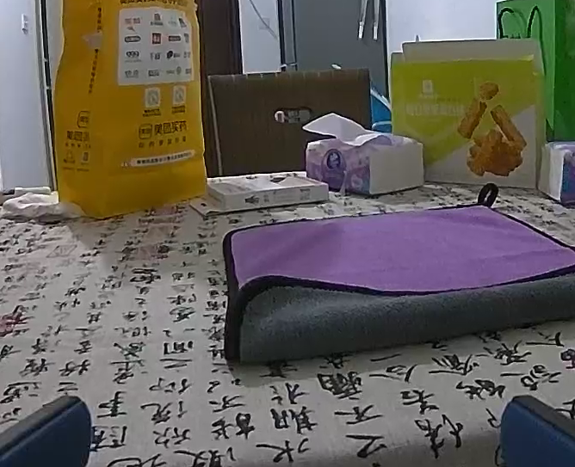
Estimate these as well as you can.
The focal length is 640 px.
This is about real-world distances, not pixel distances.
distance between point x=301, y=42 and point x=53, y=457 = 3456 mm.
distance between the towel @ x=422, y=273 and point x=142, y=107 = 428 mm.
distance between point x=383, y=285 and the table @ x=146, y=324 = 169 mm.
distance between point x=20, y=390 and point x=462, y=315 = 256 mm.
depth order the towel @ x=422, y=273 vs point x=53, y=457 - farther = The towel @ x=422, y=273.
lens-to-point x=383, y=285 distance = 459 mm.
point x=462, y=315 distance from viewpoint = 367 mm.
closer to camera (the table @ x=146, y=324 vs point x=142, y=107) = The table @ x=146, y=324.
